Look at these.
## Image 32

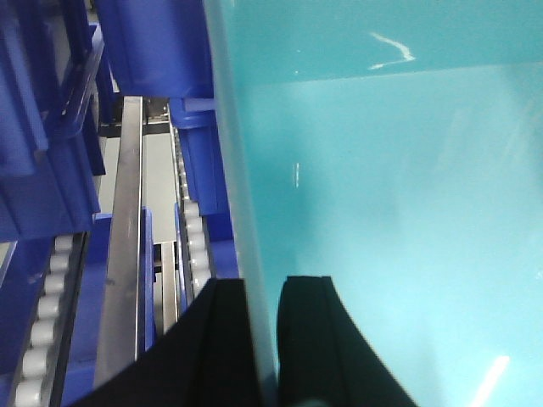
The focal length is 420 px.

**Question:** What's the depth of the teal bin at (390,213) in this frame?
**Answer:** I'd say 0.216 metres.

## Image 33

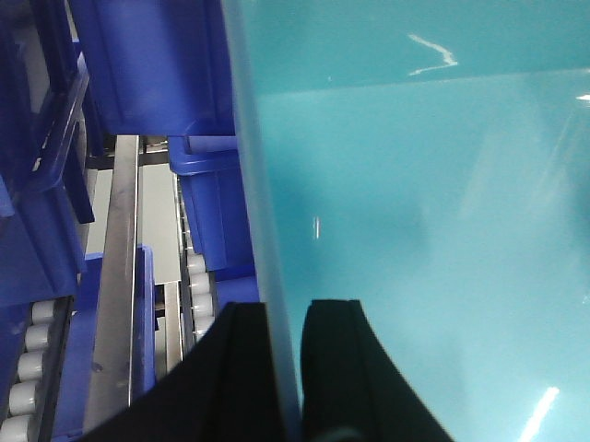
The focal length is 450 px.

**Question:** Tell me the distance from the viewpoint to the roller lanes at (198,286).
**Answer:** Maybe 0.593 metres.

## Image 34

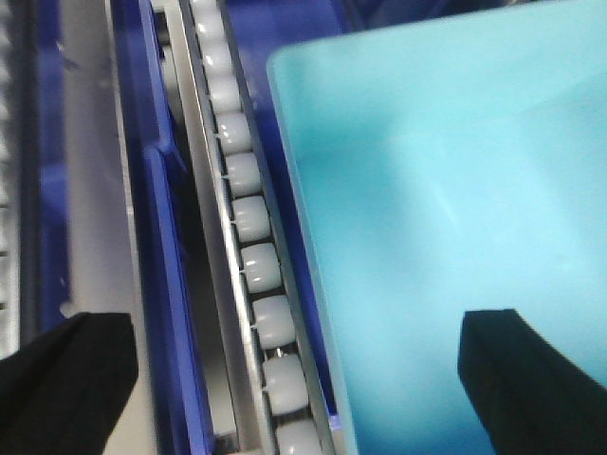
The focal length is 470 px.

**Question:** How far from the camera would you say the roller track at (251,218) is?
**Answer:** Approximately 0.299 metres.

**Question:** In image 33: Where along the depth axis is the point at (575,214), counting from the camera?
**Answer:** Depth: 0.224 metres.

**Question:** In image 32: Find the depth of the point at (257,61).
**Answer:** About 0.241 metres.

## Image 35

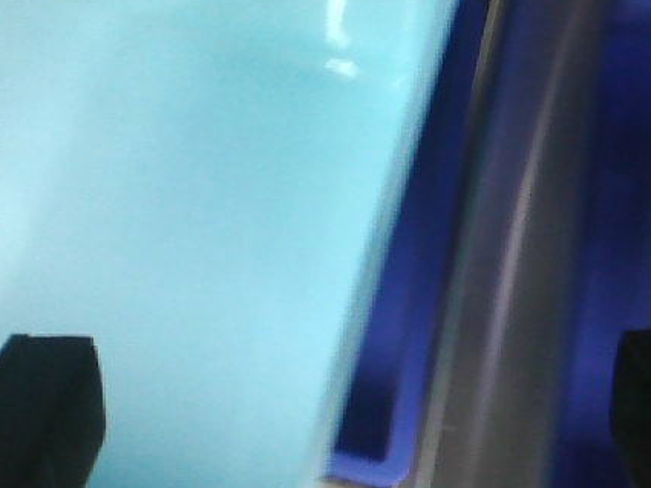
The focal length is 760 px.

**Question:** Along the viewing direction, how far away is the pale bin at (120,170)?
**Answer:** Depth: 0.297 metres.

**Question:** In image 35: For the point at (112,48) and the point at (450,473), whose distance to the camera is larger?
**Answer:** The point at (112,48) sits farther back.

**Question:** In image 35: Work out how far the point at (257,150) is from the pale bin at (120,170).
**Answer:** I get 0.054 metres.

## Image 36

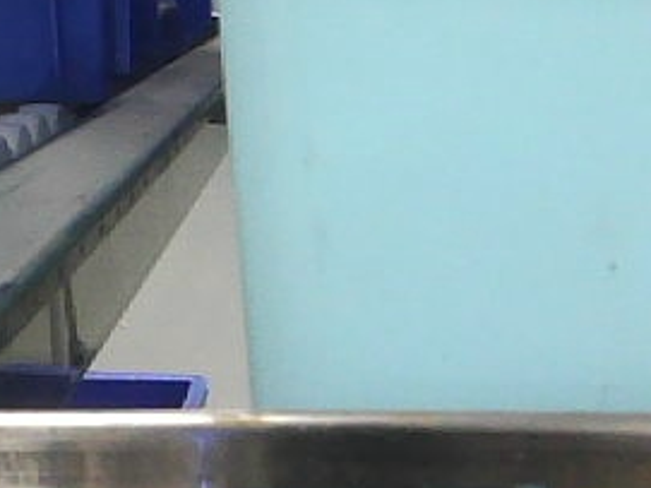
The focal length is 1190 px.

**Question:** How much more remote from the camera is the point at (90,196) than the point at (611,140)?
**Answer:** 0.183 metres behind.

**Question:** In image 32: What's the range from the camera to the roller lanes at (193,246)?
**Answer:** Depth: 0.557 metres.

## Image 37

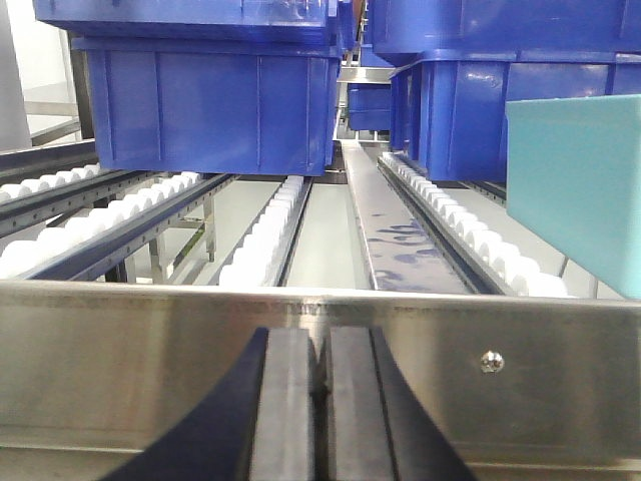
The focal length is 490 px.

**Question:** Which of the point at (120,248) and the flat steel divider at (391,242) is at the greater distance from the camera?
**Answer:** The point at (120,248) is farther.

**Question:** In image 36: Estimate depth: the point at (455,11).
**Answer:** 0.216 metres from the camera.

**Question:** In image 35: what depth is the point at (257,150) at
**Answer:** I'd estimate 0.296 metres.

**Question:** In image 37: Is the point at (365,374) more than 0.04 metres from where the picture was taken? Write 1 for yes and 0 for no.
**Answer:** 1

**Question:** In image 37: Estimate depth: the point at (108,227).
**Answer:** 0.404 metres from the camera.

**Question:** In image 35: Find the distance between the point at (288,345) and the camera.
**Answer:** I'd say 0.281 metres.

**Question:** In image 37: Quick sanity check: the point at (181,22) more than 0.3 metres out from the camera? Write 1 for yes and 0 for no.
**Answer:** 1

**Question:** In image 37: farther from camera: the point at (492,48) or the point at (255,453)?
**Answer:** I think the point at (492,48).

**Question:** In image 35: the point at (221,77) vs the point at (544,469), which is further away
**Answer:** It's the point at (221,77).

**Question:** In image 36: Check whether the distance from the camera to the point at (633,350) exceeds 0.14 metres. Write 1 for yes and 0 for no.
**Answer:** 1

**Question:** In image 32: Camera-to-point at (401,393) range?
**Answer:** Approximately 0.071 metres.

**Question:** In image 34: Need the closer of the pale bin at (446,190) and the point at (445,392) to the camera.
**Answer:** Looks like the point at (445,392).

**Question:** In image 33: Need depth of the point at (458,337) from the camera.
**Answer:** That's 0.217 metres.

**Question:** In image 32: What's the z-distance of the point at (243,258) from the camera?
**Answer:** That's 0.112 metres.

